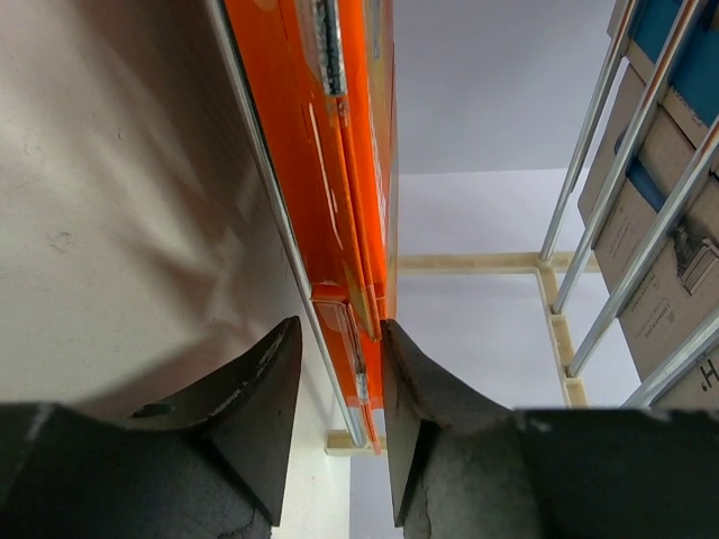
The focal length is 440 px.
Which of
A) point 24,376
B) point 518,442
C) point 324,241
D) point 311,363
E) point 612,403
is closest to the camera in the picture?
point 518,442

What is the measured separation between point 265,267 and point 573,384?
26.3 centimetres

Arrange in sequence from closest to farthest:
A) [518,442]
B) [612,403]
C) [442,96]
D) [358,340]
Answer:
[518,442] < [358,340] < [442,96] < [612,403]

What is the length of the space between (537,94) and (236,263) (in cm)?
41.4

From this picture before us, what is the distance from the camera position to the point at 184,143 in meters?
0.128

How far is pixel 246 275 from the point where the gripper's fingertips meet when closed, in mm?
51

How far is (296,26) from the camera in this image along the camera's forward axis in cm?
7.4

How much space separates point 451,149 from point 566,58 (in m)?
0.171

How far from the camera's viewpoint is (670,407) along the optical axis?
219 mm

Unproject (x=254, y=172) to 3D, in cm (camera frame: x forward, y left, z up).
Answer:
(18.7, 4.4, 4.3)

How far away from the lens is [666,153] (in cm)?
21.9

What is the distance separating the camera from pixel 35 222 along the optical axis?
0.076 m

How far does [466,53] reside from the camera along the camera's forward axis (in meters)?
0.403

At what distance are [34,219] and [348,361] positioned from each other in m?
0.110

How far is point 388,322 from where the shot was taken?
135 millimetres

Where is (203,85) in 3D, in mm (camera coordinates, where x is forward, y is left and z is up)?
(140, 49, 60)

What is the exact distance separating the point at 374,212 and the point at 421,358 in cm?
3.8

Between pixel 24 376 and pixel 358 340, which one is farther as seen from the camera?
pixel 358 340

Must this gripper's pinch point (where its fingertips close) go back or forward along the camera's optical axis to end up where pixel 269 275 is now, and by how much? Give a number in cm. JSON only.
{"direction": "forward", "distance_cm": 5.5}

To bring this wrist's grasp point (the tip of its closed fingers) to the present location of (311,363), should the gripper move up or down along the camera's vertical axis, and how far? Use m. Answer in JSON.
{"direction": "down", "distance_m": 0.040}

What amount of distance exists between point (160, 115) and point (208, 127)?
29 millimetres

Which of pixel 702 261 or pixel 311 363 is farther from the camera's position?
pixel 311 363

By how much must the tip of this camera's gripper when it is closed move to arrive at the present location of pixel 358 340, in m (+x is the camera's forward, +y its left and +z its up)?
(0.002, -0.006, -0.006)

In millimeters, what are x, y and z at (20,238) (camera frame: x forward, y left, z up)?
(73, 57, 6)

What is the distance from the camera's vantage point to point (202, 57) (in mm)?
139

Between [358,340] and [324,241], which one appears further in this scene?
[358,340]

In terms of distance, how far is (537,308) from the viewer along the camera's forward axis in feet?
1.772
